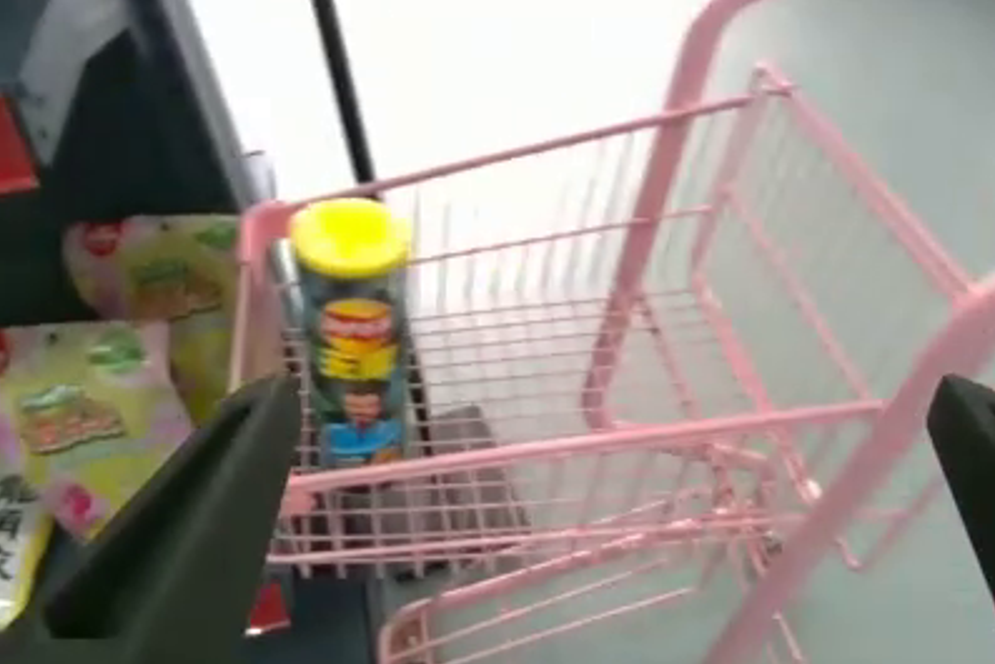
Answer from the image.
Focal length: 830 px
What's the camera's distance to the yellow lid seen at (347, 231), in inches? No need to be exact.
18
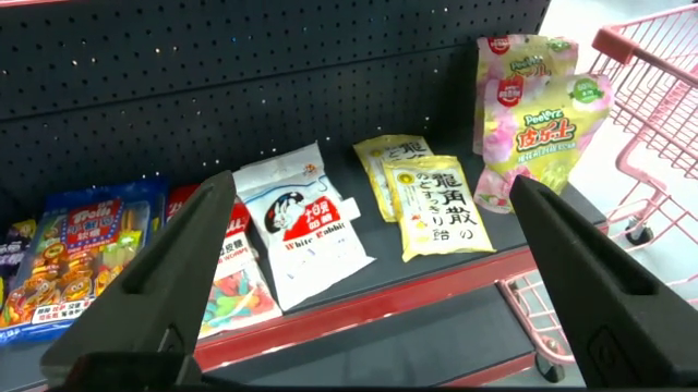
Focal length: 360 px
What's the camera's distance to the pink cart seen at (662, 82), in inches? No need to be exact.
19
